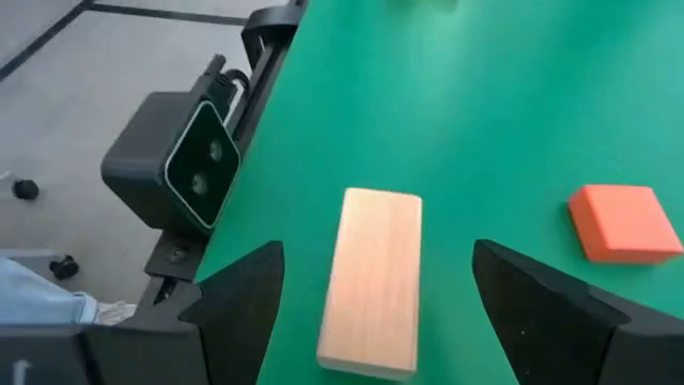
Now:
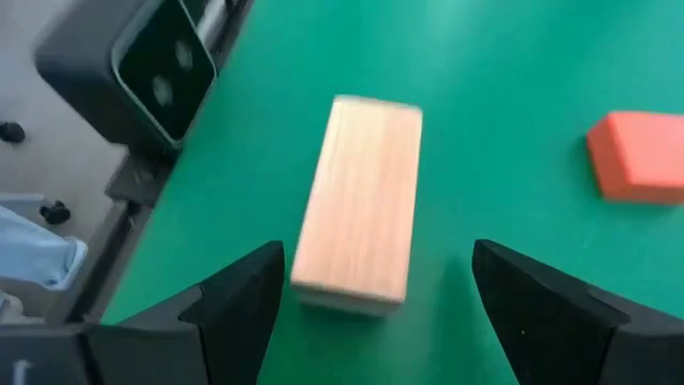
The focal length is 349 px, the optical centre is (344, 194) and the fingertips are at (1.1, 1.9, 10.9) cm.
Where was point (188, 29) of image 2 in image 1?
[221, 130]
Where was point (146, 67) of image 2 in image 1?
[188, 167]
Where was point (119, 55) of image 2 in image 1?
[168, 162]
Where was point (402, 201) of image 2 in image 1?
[408, 278]
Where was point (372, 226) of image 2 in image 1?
[384, 302]
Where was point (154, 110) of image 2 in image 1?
[192, 202]
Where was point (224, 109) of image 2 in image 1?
[247, 190]
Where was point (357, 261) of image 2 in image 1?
[372, 334]
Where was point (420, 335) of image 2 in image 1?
out of view
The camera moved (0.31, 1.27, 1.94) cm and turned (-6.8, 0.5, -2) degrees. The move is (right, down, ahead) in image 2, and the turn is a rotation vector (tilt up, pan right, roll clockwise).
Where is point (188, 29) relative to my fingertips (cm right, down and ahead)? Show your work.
Match in image 1: (221, 130)
Lens distortion: small
With the camera's turn undone = (221, 130) rotated by (6.8, -0.5, 2) degrees = (217, 81)
Disparity in y = 81 − 29 = 52 px
Pixels from centre = 81 − 194 = -113 px
Depth = (focal length × move down − pixels from centre × move ahead) ÷ disparity = (349 × 1.27 − (-113) × 1.94) ÷ 52 = (443.23 − (-219.22)) ÷ 52 = 662.45 ÷ 52 = 12.7 cm
Right of the camera ≈ -5.8 cm
Down from the camera ≈ -6.1 cm
From the fingertips = (right, down, depth) − fingertips = (-5.8, -6.1, 12.7) − (1.1, 1.9, 10.9) = (-6.9, -8.0, 1.8) cm
Would the fingertips close on that exact spot? no
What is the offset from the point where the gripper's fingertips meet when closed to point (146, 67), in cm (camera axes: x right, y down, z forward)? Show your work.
Match in image 1: (188, 167)
Lens distortion: small
With the camera's turn undone = (188, 167) rotated by (6.8, -0.5, 2) degrees = (183, 119)
Disparity in y = 119 − 67 = 52 px
Pixels from centre = 119 − 194 = -75 px
Depth = (focal length × move down − pixels from centre × move ahead) ÷ disparity = (349 × 1.27 − (-75) × 1.94) ÷ 52 = (443.23 − (-145.5)) ÷ 52 = 588.73 ÷ 52 = 11.3 cm
Right of the camera = (x − centre x) × depth ÷ focal length = (146 − 344) × 11.3 ÷ 349 = -6.4 cm
Down from the camera = (y − centre y) × depth ÷ focal length = (67 − 194) × 11.3 ÷ 349 = -4.1 cm
From the fingertips = (right, down, depth) − fingertips = (-6.4, -4.1, 11.3) − (1.1, 1.9, 10.9) = (-7.5, -6.0, 0.4) cm
Would the fingertips close on that exact spot? no
